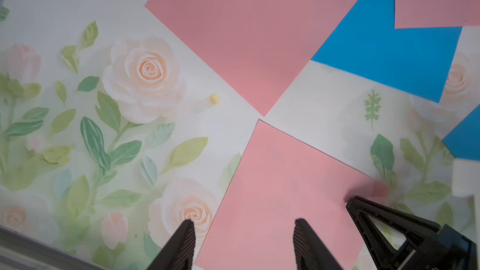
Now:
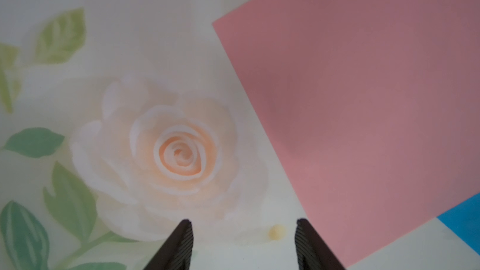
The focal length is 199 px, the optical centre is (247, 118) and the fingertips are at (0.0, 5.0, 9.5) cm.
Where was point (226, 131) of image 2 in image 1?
[166, 50]
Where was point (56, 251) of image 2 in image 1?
[107, 140]
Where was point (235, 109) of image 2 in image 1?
[167, 38]
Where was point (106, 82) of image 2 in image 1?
[110, 46]
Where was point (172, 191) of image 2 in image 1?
[151, 90]
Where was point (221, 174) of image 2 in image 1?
[172, 73]
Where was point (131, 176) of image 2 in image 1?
[130, 87]
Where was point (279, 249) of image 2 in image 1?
[220, 109]
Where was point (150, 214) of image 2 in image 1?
[144, 106]
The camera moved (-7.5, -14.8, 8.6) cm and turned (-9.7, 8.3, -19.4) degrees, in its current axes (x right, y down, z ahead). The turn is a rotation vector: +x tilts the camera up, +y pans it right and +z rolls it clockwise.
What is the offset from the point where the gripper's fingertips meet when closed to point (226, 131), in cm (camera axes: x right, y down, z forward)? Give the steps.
In image 1: (166, 50)
Lens distortion: small
Without the rotation = (166, 50) rotated by (9.7, -8.3, 19.4) degrees = (160, -29)
Disparity in y = -29 - 131 = -160 px
Pixels from centre = -29 - 118 = -147 px
Depth = (focal length * move down - pixels from centre * move ahead) / disparity = (199 * (-14.8) - (-147) * 8.6) / (-160) = (-2945.2 - (-1264.2)) / (-160) = -1681 / (-160) = 10.5 cm
Right of the camera = (x - centre x) * depth / focal length = (226 - 247) * 10.5 / 199 = -1.1 cm
Down from the camera = (y - centre y) * depth / focal length = (131 - 118) * 10.5 / 199 = 0.7 cm
From the fingertips = (right, down, depth) - fingertips = (-1.1, 0.7, 10.5) - (0.0, 5.0, 9.5) = (-1.1, -4.3, 1.0) cm
Would closing now pinch that exact spot? no
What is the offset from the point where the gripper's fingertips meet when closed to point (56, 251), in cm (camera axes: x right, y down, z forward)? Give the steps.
In image 1: (107, 140)
Lens distortion: small
Without the rotation = (107, 140) rotated by (9.7, -8.3, 19.4) degrees = (63, 47)
Disparity in y = 47 - 251 = -204 px
Pixels from centre = 47 - 118 = -71 px
Depth = (focal length * move down - pixels from centre * move ahead) / disparity = (199 * (-14.8) - (-71) * 8.6) / (-204) = (-2945.2 - (-610.6)) / (-204) = -2334.6 / (-204) = 11.4 cm
Right of the camera ~ -10.9 cm
Down from the camera ~ 7.1 cm
From the fingertips = (right, down, depth) - fingertips = (-10.9, 7.1, 11.4) - (0.0, 5.0, 9.5) = (-10.9, 2.1, 1.9) cm
Would closing now pinch that exact spot? no
